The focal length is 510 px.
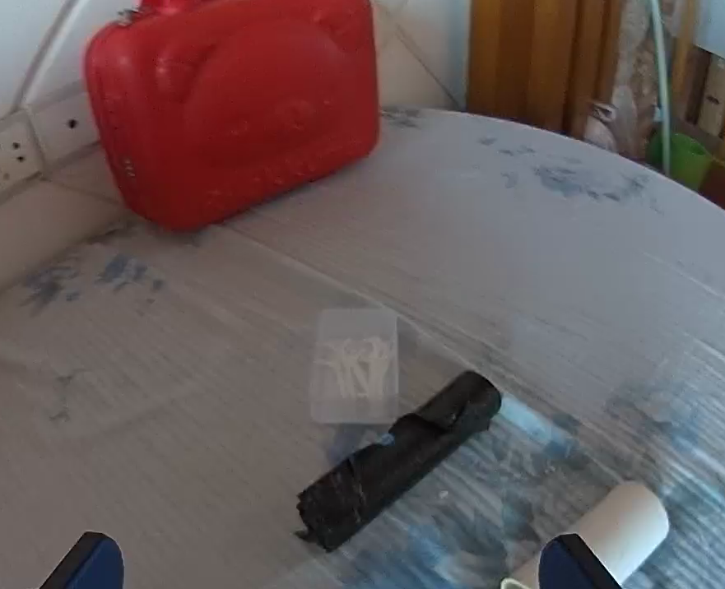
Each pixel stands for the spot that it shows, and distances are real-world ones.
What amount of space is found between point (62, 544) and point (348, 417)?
21.5cm

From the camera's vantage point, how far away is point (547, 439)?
0.319m

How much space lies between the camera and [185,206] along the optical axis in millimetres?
475

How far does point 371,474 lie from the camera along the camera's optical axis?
271 mm

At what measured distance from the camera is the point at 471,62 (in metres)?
0.810

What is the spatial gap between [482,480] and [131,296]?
0.352m

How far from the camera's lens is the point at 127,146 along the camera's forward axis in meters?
0.423

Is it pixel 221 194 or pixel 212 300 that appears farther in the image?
pixel 221 194

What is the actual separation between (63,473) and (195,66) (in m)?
0.350

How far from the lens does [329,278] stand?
449mm

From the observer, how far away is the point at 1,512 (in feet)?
0.901

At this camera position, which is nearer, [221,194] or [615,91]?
[221,194]

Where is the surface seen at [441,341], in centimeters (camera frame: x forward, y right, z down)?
(39.0, 6.1, 3.6)

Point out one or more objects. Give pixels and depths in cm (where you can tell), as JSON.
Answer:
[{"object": "bed", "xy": [631, 256], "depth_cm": 48.4}, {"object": "shut red bear case", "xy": [232, 83], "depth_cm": 42.6}, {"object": "white roll", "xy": [631, 527], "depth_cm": 22.8}, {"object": "black bag roll", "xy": [397, 461], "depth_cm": 28.0}, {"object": "clear plastic box", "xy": [355, 363]}]

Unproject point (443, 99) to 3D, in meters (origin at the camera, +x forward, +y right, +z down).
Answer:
(0.906, 0.155, -0.375)

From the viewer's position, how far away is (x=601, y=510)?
0.243 meters

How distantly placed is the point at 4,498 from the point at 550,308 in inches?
18.43
